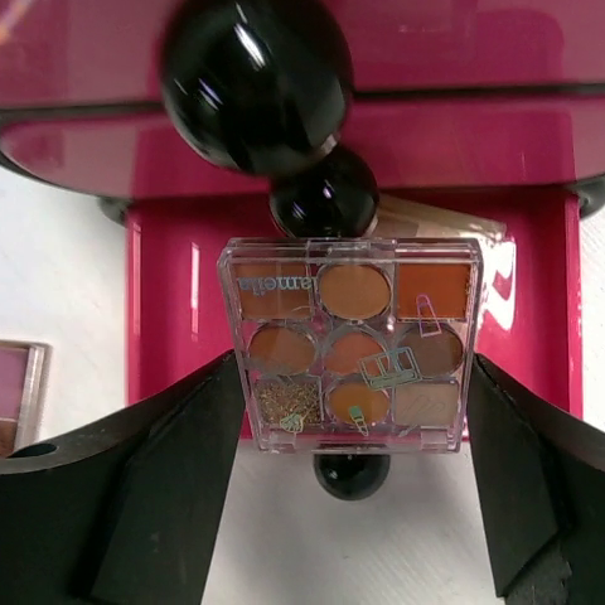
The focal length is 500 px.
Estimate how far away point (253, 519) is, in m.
0.216
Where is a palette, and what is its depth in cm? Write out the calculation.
Position in the image: (353, 330)
Endpoints: (235, 345), (473, 345)
Span in pixels = 473 - 235 = 238 px
Real span ≈ 6.2 cm
Depth = focal length · real span / span in pixels = 500 · 6.2 / 238 = 13.0 cm
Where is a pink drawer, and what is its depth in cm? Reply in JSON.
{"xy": [487, 141], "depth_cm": 12.9}
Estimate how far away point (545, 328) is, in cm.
20.0
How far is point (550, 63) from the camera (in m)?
0.096
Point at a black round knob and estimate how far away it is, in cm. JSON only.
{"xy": [255, 69], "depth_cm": 6.9}
